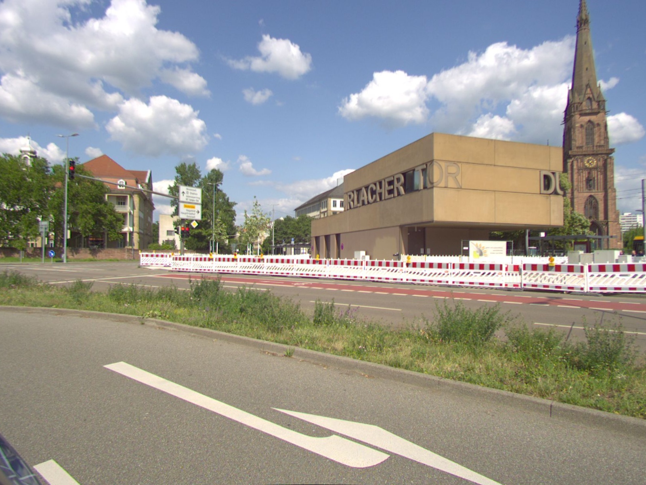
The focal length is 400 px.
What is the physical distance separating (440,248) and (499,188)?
503 centimetres

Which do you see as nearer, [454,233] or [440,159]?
[440,159]

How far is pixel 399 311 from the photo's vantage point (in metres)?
10.3

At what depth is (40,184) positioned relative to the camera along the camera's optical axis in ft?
235

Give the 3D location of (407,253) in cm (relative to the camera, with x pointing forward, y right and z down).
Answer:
(2513, 529, 68)

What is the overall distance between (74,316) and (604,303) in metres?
13.6

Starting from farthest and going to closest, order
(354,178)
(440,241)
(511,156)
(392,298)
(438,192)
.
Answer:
(354,178) → (440,241) → (511,156) → (438,192) → (392,298)

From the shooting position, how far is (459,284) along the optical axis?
56.3 feet

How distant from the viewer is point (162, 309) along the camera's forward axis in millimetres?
8200

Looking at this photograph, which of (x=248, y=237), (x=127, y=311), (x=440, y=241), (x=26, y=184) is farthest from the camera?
(x=26, y=184)

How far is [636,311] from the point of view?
10.1 metres

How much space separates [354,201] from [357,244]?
10.8 ft

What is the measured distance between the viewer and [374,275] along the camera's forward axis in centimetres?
2372

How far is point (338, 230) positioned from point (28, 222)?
6356cm

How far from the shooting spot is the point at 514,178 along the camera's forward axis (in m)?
23.4

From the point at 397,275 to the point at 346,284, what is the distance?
600 cm

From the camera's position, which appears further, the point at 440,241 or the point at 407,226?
the point at 440,241

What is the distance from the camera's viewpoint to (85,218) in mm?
73730

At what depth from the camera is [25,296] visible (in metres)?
11.3

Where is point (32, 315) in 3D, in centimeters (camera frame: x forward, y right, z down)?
(883, -646, 157)

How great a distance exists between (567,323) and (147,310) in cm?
883

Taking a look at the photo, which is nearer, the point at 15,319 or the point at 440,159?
the point at 15,319

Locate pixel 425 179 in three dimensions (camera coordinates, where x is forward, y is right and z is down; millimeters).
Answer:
(22934, 5816, -3480)
